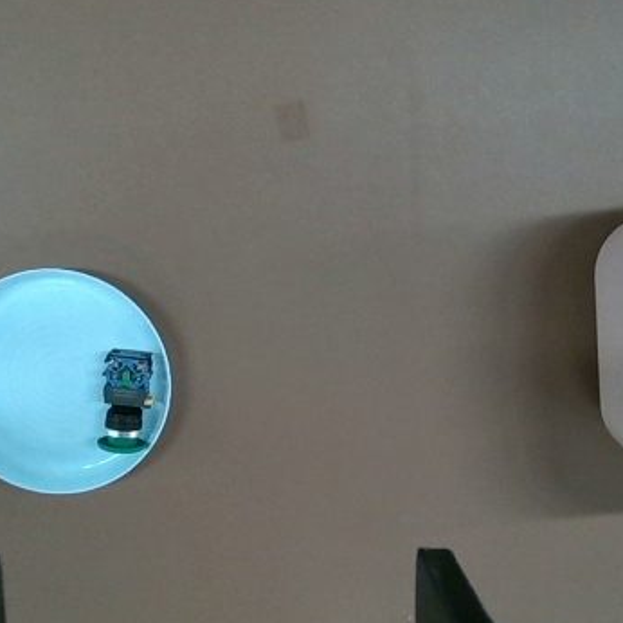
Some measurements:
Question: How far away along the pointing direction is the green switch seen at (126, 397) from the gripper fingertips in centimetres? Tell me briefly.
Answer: Close to 37.2 cm.

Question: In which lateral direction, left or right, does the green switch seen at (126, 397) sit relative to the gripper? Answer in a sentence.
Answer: I'd say left.

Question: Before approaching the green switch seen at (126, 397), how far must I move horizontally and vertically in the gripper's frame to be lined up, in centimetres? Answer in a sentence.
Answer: Shift 9.1 cm left and 4.6 cm down.

